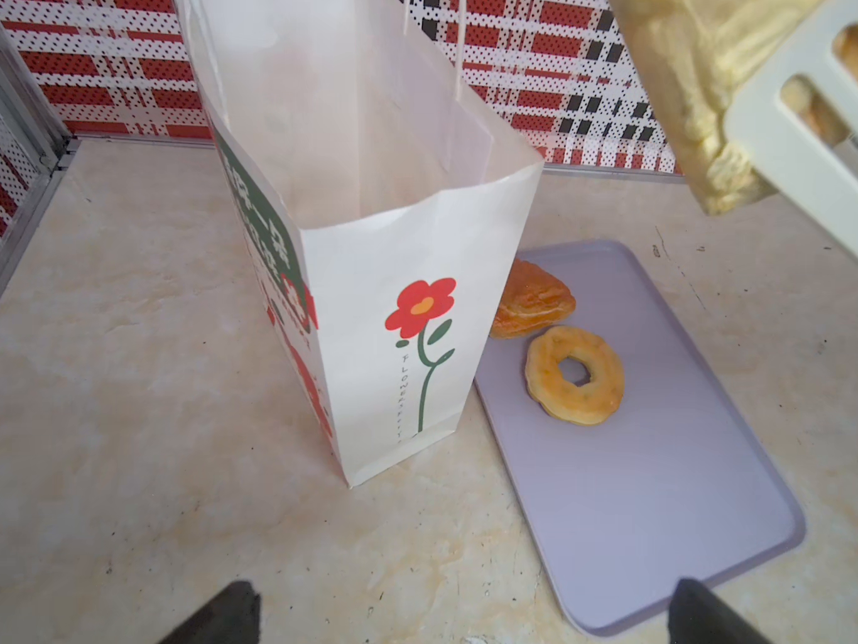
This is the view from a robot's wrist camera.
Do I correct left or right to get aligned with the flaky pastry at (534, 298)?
It's right for the flaky pastry at (534, 298).
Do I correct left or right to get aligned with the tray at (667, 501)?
It's right for the tray at (667, 501).
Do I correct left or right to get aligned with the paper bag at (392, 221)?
It's left for the paper bag at (392, 221).
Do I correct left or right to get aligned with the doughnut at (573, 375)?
It's right for the doughnut at (573, 375).
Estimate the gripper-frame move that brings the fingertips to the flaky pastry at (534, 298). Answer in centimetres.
Go 8 cm right, 6 cm down and 37 cm forward.
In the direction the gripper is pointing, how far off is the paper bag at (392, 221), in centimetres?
Approximately 10 cm.
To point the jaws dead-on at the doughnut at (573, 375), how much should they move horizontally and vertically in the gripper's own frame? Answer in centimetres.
To center the doughnut at (573, 375) on the tool axis, the gripper moves 12 cm right and 12 cm down.
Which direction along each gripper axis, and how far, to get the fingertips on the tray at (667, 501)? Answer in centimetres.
The fingertips will meet the tray at (667, 501) after a gripper-frame move of 19 cm right, 20 cm down and 24 cm forward.
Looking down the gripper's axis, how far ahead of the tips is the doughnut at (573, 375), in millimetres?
Around 336 mm forward.
